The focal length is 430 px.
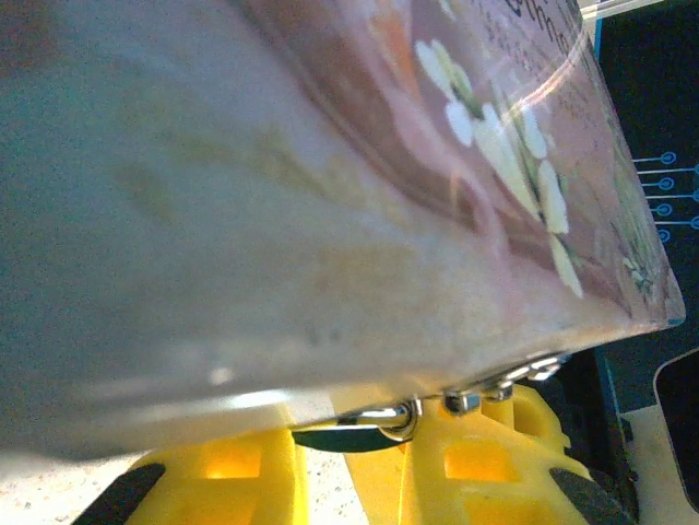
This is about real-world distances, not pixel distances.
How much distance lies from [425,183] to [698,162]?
0.70m

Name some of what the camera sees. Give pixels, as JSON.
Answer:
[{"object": "dark padlock", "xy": [333, 440]}, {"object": "pink tin", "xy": [328, 219]}]

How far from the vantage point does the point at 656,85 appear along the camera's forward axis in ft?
2.02

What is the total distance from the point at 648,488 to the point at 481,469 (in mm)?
118

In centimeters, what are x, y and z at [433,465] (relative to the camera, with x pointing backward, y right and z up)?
(-6.8, 1.3, -3.2)

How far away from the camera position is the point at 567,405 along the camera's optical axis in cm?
14.3

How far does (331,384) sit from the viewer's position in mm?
53

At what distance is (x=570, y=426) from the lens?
0.14 m

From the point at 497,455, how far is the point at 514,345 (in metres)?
0.02

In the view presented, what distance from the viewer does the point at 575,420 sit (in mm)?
142

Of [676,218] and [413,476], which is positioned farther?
[676,218]

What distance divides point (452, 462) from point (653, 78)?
76.2 cm

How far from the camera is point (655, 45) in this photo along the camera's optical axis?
0.62 meters

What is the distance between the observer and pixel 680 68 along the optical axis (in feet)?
1.97

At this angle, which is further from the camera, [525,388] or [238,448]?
[525,388]

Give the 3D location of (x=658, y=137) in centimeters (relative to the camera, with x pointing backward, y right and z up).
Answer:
(-60.9, 44.7, 18.0)

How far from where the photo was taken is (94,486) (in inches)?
5.58

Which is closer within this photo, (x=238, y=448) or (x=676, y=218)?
(x=238, y=448)
